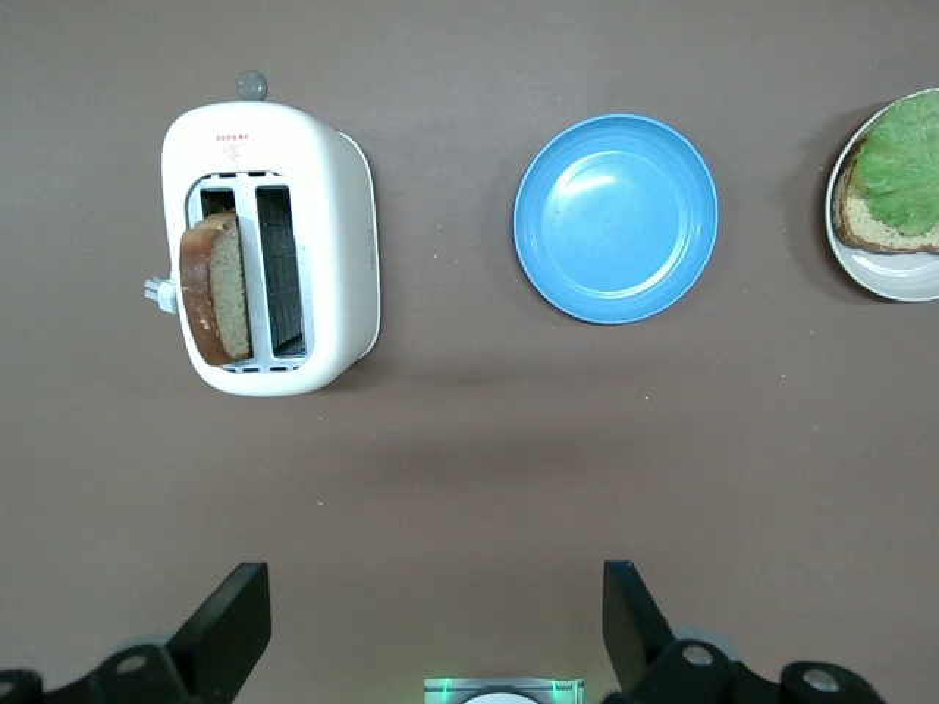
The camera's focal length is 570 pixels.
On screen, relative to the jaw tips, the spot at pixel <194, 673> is lower.
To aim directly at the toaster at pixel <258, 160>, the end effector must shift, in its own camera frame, up.
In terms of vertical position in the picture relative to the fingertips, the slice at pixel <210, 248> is further up.
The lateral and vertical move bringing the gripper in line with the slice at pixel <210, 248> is 7in to the left and 5in up.
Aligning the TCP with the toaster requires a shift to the left.
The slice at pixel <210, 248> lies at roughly 15in from the camera.
